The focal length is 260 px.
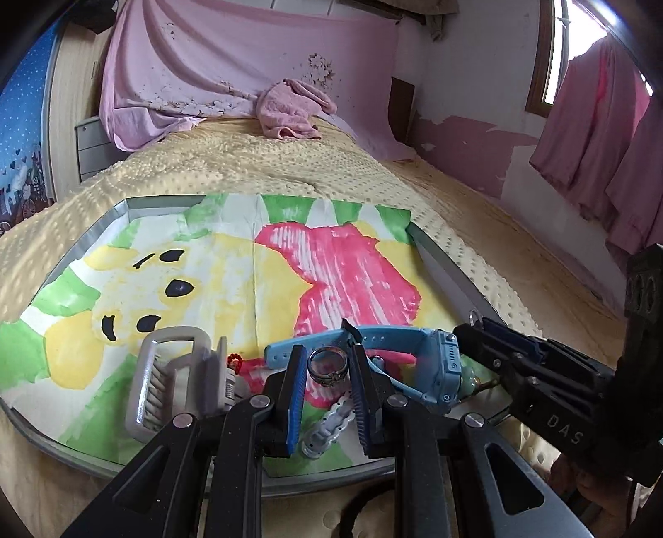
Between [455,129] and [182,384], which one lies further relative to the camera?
[455,129]

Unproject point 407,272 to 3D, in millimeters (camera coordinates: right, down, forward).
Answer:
(83, -16, 256)

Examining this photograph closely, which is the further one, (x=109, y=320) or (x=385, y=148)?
(x=385, y=148)

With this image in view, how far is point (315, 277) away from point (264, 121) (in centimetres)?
89.3

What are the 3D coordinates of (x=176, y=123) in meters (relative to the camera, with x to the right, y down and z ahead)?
(-0.585, -0.643, 0.705)

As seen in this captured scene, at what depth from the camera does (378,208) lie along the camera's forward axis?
0.286m

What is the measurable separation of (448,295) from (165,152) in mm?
681

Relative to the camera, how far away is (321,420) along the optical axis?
4.57 inches

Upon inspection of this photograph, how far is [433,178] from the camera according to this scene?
1012 millimetres

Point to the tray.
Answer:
(83, 244)

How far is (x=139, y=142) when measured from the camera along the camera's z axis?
2.322 ft

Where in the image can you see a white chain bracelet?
(332, 426)

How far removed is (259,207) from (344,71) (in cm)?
144.0

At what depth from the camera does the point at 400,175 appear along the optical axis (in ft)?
3.044

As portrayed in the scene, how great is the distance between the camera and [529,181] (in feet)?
2.379

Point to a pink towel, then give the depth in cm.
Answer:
(290,108), 82.2 cm

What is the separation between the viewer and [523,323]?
0.239 meters

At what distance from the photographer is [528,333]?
0.224 meters

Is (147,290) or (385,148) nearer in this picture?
(147,290)

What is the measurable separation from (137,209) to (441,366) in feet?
1.004

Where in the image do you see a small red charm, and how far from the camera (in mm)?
(235, 361), 136 mm

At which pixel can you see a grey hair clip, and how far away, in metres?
(170,381), 0.101 metres

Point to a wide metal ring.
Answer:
(327, 367)
